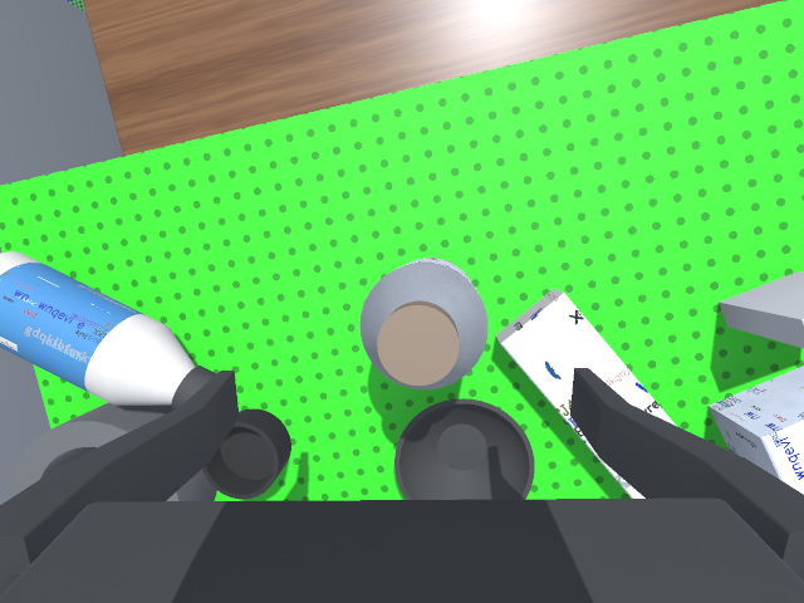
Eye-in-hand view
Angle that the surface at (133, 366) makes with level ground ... 34 degrees
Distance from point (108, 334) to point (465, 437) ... 22.3 centimetres
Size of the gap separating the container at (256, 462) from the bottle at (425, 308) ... 10.0 centimetres
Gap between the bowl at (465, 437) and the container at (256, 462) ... 7.3 centimetres
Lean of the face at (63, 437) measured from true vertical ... 90 degrees
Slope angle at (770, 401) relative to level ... 90 degrees
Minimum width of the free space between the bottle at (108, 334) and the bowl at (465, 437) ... 11.9 centimetres
